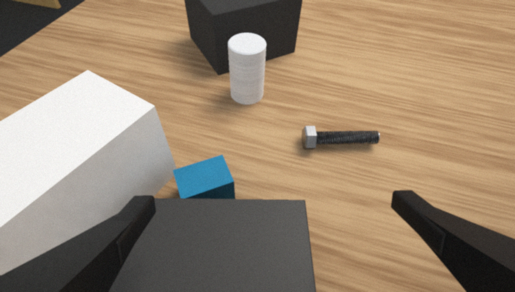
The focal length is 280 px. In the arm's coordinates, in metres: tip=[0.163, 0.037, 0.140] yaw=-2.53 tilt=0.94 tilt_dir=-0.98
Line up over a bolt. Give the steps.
Bolt: at (336, 137)
Where the gripper would land if it went straight down: (268, 235)
Gap right in the image ≈ 0.063 m
Gap up in the image ≈ 0.090 m
Image right, in the arm's axes = (cos(yaw), sin(yaw)) = (cos(-2.53), sin(-2.53)) = (-0.819, -0.574)
Image up, in the arm's axes = (-sin(yaw), cos(yaw)) = (0.574, -0.819)
Move = gap right × image right + gap up × image up = 0.063 × (-0.819, -0.574) + 0.090 × (0.574, -0.819) = (0.000, -0.110) m
Goal = tip + move = (0.163, 0.037) + (0.000, -0.110) = (0.163, -0.073) m
Length of the move = √(0.000² + (-0.110)²) = 0.110 m
Already lined up (within 0.02 m)? 0.110 ≥ 0.02, so no
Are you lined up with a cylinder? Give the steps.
Cylinder: at (246, 67)
Where the gripper would land if it went straight down: (268, 235)
Gap right in the image ≈ -0.012 m
Gap up in the image ≈ 0.143 m
Image right, in the arm's axes = (cos(yaw), sin(yaw)) = (cos(-2.53), sin(-2.53)) = (-0.819, -0.574)
Image up, in the arm's axes = (-sin(yaw), cos(yaw)) = (0.574, -0.819)
Move = gap right × image right + gap up × image up = -0.012 × (-0.819, -0.574) + 0.143 × (0.574, -0.819) = (0.092, -0.110) m
Goal = tip + move = (0.163, 0.037) + (0.092, -0.110) = (0.255, -0.073) m
Length of the move = √(0.092² + (-0.110)²) = 0.143 m
Lined up (within 0.02 m)? 0.143 ≥ 0.02, so no
